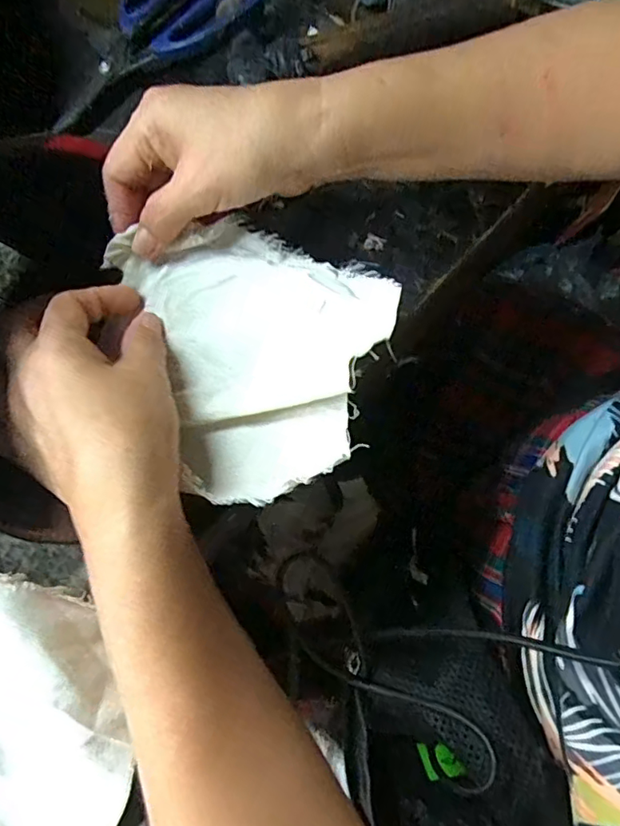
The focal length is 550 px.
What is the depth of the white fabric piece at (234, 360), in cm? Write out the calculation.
Edges: (121, 283), (397, 283)
Real size ≈ 13.8 cm
Size in the image = 397 − 121 = 276 px
Depth = focal length × real size ÷ size in the image = 550 × 13.8 ÷ 276 = 27.5 cm
